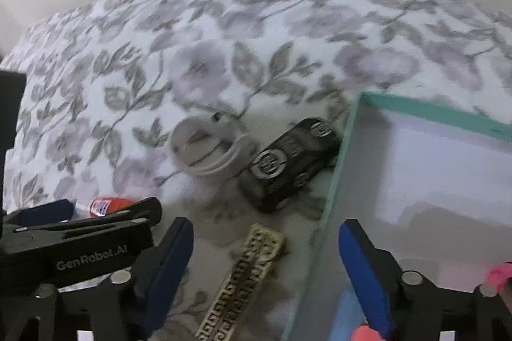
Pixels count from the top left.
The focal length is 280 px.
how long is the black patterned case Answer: Probably 2.9 inches.
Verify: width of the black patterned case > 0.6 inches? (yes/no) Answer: yes
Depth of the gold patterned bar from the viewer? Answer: That's 5.7 inches.
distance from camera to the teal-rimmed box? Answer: The teal-rimmed box sits about 6.0 inches away.
